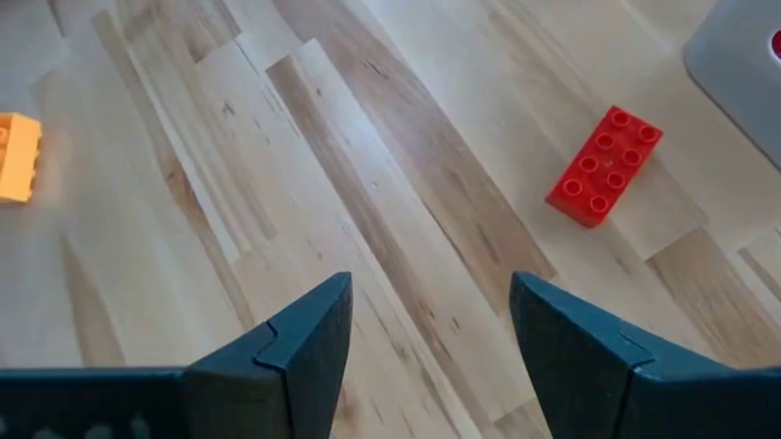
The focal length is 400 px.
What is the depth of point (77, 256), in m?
0.285
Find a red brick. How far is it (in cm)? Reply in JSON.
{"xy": [604, 167], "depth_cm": 22.1}
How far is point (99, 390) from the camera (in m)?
0.035
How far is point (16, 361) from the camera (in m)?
0.277
